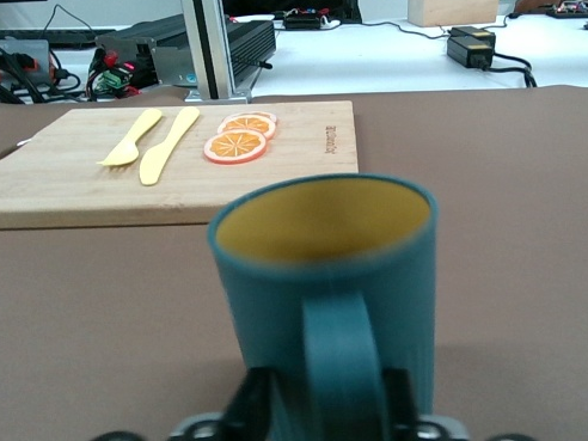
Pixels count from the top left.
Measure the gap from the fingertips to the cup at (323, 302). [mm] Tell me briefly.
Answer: The gap from the gripper tips to the cup at (323, 302) is around 49 mm.
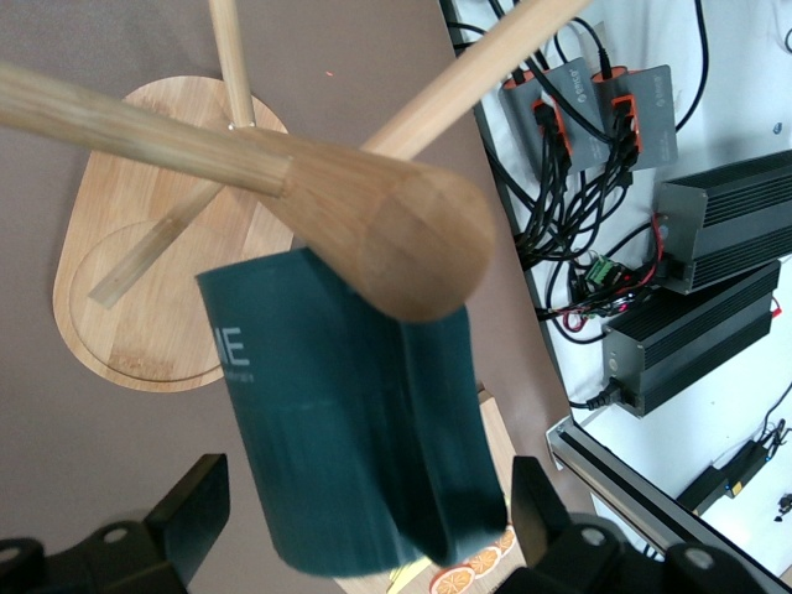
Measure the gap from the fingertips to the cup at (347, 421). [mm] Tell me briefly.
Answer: The gap from the gripper tips to the cup at (347, 421) is around 53 mm.
